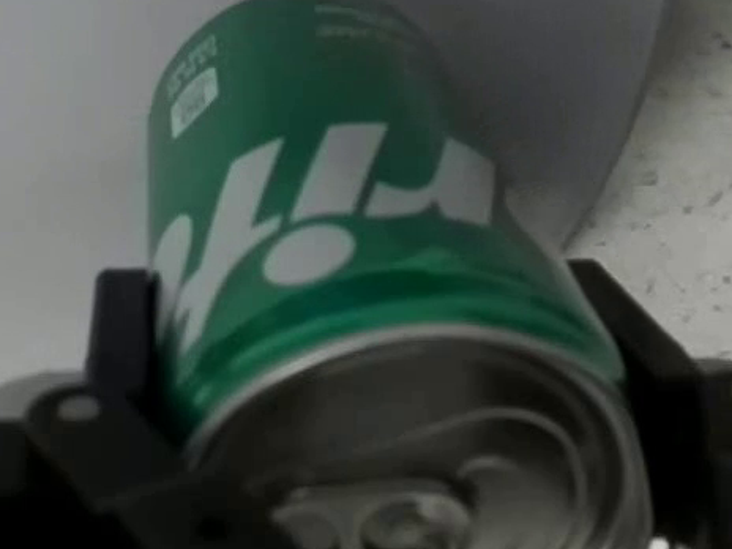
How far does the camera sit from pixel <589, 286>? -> 16.7 centimeters.
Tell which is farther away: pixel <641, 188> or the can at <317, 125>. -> Pixel <641, 188>.
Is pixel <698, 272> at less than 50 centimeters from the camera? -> Yep.
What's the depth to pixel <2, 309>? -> 25.3 centimeters.
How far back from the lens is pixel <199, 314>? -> 14.0 centimeters.
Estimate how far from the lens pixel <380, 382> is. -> 13.4 centimeters.
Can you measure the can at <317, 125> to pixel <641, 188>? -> 13.1 centimeters.
